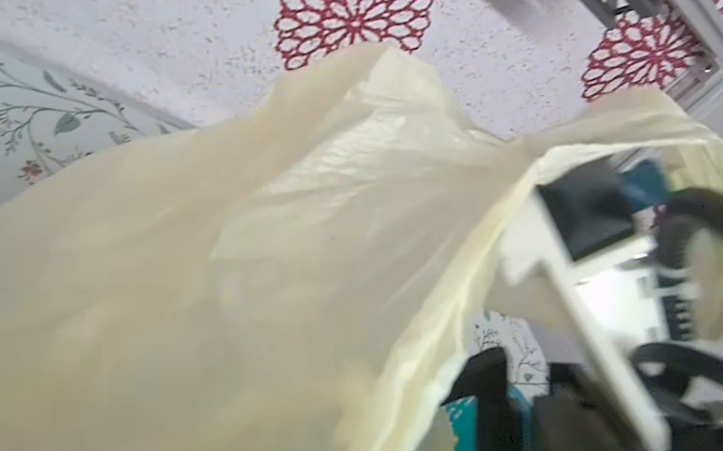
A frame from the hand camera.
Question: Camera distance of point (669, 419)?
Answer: approximately 0.193 metres

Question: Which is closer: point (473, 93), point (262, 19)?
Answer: point (262, 19)

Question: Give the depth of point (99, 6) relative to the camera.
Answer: approximately 0.508 metres

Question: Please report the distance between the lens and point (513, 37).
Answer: approximately 0.659 metres

